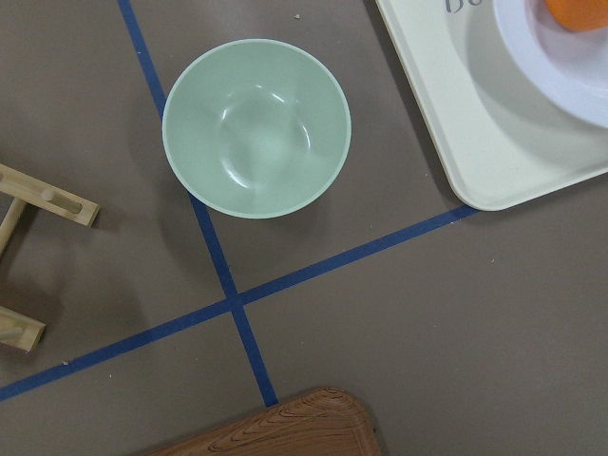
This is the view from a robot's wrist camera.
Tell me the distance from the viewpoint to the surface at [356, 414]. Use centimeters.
33.3 centimeters
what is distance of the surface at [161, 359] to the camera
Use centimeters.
34.4 centimeters
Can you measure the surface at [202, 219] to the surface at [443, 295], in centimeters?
20.5 centimeters
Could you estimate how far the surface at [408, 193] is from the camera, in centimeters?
37.0 centimeters
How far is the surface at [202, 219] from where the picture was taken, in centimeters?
36.0 centimeters
